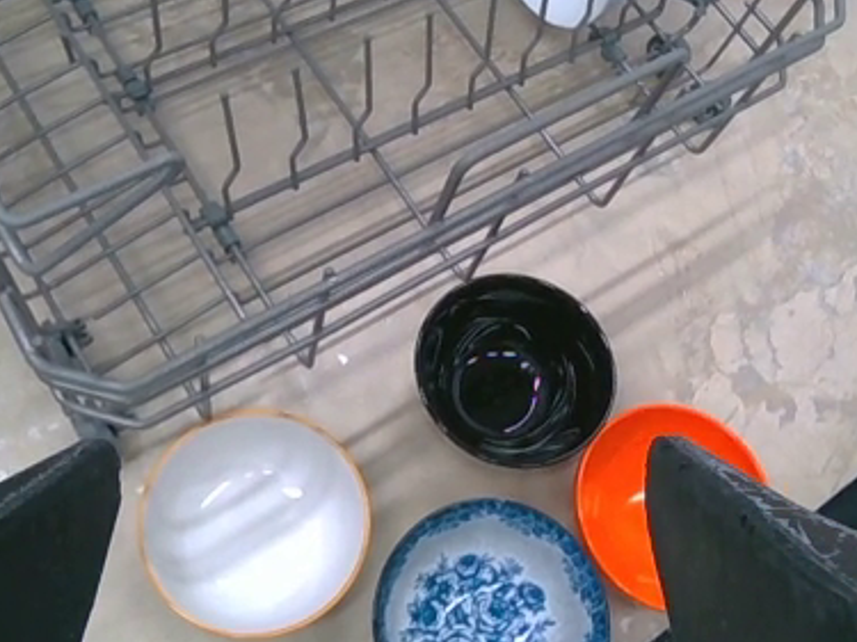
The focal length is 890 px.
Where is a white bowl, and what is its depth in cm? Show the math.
Location: (252, 515)
Edges: (140, 525), (369, 525)
Size in the image = 369 - 140 = 229 px
True size ≈ 11.3 cm
Depth = focal length · true size / size in the image = 890 · 11.3 / 229 = 43.9 cm
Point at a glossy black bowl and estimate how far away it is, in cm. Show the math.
Location: (513, 357)
Edges: (417, 371), (613, 371)
Size in the image = 613 - 417 = 196 px
True size ≈ 11.0 cm
Depth = focal length · true size / size in the image = 890 · 11.0 / 196 = 49.9 cm
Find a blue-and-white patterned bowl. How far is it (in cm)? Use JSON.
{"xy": [492, 620], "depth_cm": 47.6}
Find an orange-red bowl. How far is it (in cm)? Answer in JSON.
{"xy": [613, 464], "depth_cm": 49.6}
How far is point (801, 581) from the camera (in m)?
0.088
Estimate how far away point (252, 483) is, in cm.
47.5
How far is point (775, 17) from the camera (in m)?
0.718
